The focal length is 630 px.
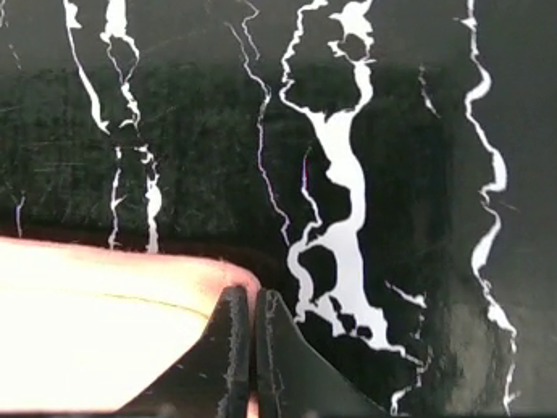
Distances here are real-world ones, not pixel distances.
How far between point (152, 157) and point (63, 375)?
6.6 centimetres

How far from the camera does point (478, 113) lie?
0.531 ft

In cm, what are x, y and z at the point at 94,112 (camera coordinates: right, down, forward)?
(-5.1, -2.7, 17.4)

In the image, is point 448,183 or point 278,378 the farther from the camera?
point 448,183

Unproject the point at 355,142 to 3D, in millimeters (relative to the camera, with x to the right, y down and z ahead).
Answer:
(20, -17, 166)

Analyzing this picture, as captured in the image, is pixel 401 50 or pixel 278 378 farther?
pixel 401 50

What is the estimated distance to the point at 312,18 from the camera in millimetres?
167

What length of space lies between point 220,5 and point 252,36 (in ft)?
0.040

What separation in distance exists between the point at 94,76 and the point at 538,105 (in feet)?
0.385

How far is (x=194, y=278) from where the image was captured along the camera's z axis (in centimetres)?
16.4

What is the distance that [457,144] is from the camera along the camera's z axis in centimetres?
16.3

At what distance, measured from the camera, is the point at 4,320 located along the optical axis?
0.174 m

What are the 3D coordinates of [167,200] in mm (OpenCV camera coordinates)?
(-30, -2, 172)

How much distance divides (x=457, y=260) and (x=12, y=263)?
0.119 m

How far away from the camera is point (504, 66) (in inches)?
6.35

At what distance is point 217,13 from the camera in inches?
6.69

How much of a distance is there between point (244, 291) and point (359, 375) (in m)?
0.042

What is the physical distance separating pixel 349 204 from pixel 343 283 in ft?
0.068

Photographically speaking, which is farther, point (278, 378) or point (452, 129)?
point (452, 129)

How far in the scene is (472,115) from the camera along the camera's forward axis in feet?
0.532

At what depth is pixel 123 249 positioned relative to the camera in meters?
0.173
